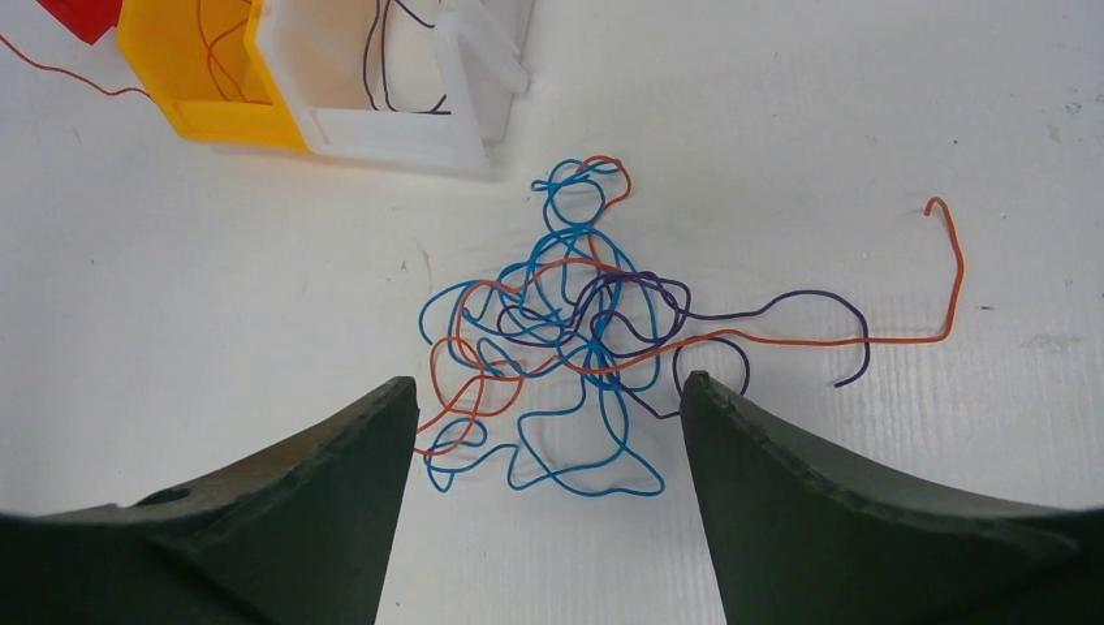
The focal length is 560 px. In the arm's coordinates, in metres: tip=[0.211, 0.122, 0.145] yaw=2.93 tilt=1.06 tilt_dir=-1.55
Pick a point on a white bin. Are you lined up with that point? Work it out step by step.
White bin: pixel (311, 31)
Where the gripper would land if it went straight down: (656, 387)
Gap right in the picture ≈ -0.170 m
Gap up in the picture ≈ 0.194 m
Picture right, in the arm's axes = (cos(yaw), sin(yaw)) = (cos(2.93), sin(2.93)) = (-0.978, 0.210)
Picture up, in the arm's axes = (-sin(yaw), cos(yaw)) = (-0.210, -0.978)
Move = gap right * picture right + gap up * picture up = -0.170 * (-0.978, 0.210) + 0.194 * (-0.210, -0.978) = (0.126, -0.225) m
New position = tip + move = (0.211, 0.122) + (0.126, -0.225) = (0.337, -0.103) m
Distance to move = sqrt(0.126^2 + (-0.225)^2) = 0.258 m
Lined up (within 0.02 m)? 0.258 >= 0.02, so no
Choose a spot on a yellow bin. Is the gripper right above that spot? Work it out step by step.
Yellow bin: pixel (185, 38)
Where the gripper would land if it went straight down: (656, 387)
Gap right in the picture ≈ -0.289 m
Gap up in the picture ≈ 0.225 m
Picture right, in the arm's axes = (cos(yaw), sin(yaw)) = (cos(2.93), sin(2.93)) = (-0.978, 0.210)
Picture up, in the arm's axes = (-sin(yaw), cos(yaw)) = (-0.210, -0.978)
Move = gap right * picture right + gap up * picture up = -0.289 * (-0.978, 0.210) + 0.225 * (-0.210, -0.978) = (0.235, -0.281) m
New position = tip + move = (0.211, 0.122) + (0.235, -0.281) = (0.446, -0.159) m
Distance to move = sqrt(0.235^2 + (-0.281)^2) = 0.366 m
Lined up (within 0.02 m)? 0.366 >= 0.02, so no
